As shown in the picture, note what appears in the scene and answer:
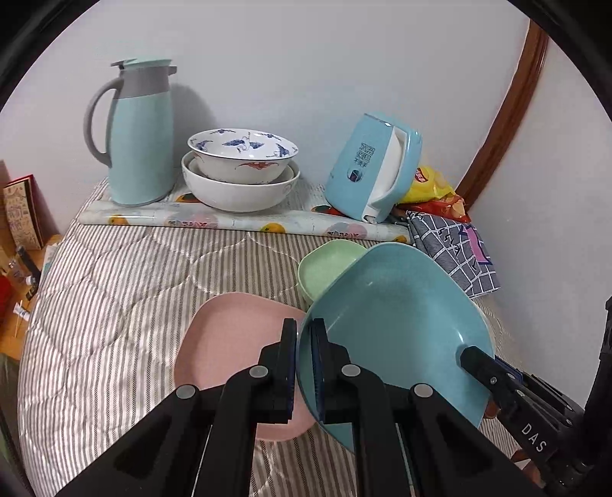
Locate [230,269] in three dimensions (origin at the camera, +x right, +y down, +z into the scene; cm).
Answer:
(-9.3, 0.5, 29.6)

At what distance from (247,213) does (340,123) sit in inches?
11.36

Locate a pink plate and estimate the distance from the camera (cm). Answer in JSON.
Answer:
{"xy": [230, 344], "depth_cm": 22.6}

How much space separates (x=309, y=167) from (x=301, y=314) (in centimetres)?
37.0

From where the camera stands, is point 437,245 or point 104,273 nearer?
point 104,273

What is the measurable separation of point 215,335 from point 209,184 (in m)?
0.190

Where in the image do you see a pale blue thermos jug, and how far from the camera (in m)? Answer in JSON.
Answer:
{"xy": [138, 142], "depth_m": 0.244}

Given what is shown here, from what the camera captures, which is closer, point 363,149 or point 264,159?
point 264,159

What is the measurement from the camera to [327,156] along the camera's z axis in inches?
19.05

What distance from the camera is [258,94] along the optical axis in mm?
352

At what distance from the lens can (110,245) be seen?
25.5 cm

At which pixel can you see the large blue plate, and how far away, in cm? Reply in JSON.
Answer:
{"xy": [394, 329], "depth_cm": 16.1}

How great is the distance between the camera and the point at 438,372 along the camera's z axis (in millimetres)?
147

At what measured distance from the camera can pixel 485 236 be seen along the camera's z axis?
0.571 meters

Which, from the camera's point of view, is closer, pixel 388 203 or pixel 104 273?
pixel 104 273

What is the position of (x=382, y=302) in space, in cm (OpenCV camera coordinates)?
(5.9, 2.7, 16.5)

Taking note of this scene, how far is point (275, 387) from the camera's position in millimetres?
75

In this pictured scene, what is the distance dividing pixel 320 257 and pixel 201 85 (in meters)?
0.383

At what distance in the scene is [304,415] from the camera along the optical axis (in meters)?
0.189

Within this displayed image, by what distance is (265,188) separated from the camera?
0.987ft

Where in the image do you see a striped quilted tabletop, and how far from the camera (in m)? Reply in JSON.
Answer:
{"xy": [115, 306], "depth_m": 0.211}

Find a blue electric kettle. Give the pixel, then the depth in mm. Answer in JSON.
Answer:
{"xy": [371, 168], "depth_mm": 370}
